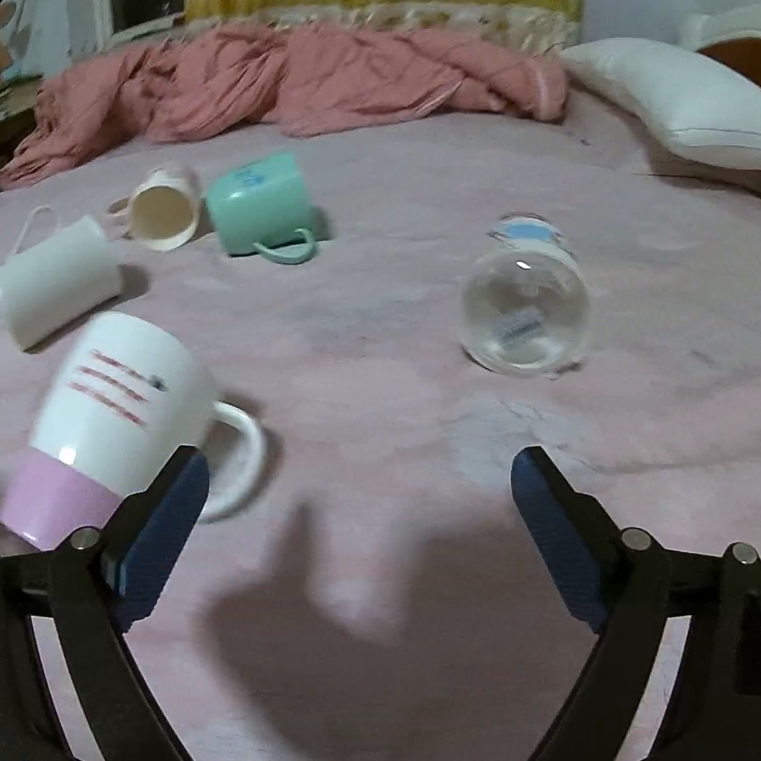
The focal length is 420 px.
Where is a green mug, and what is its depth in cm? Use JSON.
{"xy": [258, 205], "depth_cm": 36.4}
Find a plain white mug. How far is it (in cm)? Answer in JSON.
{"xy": [159, 215], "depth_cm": 42.5}
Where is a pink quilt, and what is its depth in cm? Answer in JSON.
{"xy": [378, 611], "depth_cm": 13.6}
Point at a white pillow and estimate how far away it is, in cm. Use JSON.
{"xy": [670, 93], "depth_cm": 48.7}
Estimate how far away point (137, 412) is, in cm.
14.8
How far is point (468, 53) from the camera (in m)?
0.880
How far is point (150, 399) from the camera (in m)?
0.153
